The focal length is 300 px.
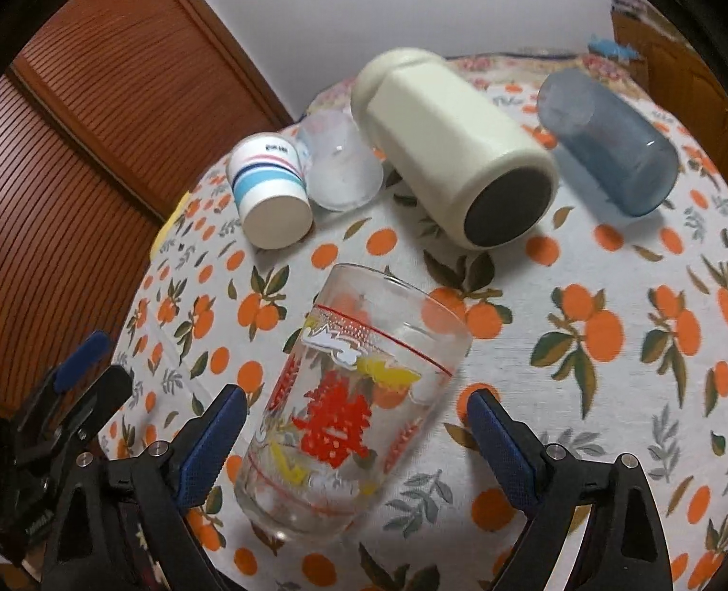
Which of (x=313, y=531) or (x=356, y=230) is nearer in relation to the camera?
(x=313, y=531)

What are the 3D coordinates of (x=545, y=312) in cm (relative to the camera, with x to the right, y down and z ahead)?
(9.1, 0.8, 12.7)

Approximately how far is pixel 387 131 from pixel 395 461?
16.4cm

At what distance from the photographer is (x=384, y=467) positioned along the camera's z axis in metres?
0.090

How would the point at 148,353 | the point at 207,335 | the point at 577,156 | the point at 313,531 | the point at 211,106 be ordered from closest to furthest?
the point at 313,531 → the point at 577,156 → the point at 207,335 → the point at 148,353 → the point at 211,106

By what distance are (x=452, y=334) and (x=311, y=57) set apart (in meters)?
2.257

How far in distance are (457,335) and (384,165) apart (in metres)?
0.176

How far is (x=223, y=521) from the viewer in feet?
0.420

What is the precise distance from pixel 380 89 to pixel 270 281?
0.503 feet

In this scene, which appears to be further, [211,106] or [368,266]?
[211,106]

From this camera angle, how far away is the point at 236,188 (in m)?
0.198

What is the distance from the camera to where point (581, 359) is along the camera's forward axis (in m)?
0.109

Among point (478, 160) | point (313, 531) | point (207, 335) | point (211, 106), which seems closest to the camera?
point (313, 531)

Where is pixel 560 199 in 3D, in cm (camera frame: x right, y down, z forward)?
(12.7, -6.3, 15.2)

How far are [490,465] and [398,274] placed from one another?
0.115m

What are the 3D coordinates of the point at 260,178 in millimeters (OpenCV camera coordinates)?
(-72, -83, 186)

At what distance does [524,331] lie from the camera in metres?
0.127

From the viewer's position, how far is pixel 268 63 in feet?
5.197

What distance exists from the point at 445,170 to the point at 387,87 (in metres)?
0.080

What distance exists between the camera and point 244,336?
193 mm

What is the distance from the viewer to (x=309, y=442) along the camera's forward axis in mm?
84

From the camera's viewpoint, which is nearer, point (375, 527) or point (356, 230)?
point (375, 527)

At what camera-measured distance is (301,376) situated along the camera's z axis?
0.306 ft
